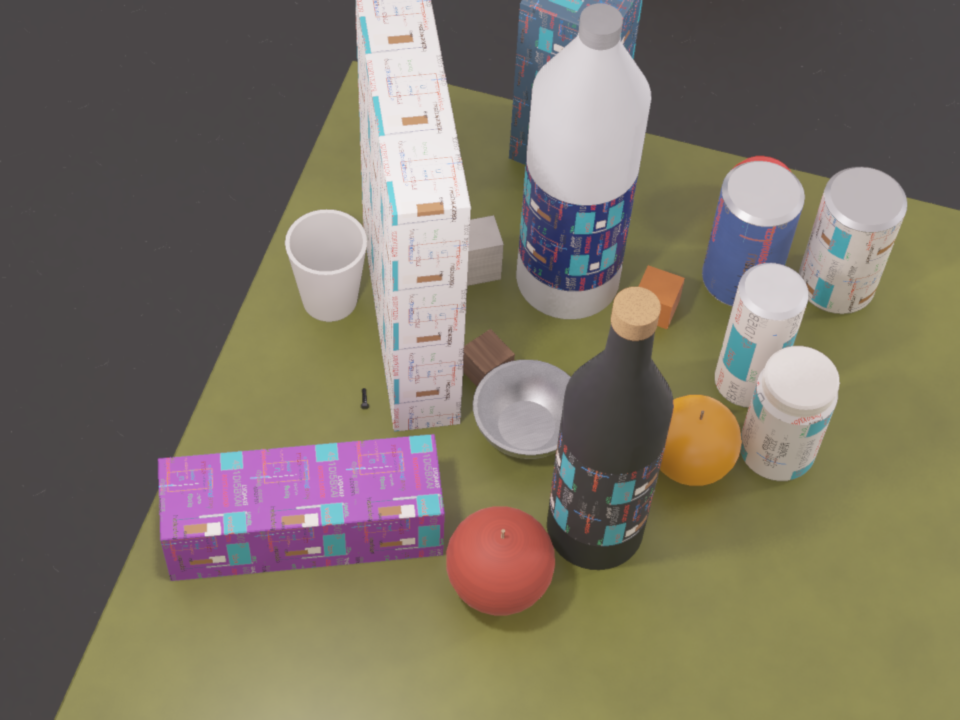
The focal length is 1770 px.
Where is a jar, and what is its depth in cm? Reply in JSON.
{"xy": [789, 413], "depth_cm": 132.5}
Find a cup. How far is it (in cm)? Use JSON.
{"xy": [327, 252], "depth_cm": 147.4}
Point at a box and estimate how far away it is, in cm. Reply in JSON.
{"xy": [413, 210], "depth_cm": 118.6}
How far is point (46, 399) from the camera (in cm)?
244.7
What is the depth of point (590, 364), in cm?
120.2
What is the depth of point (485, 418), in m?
1.42
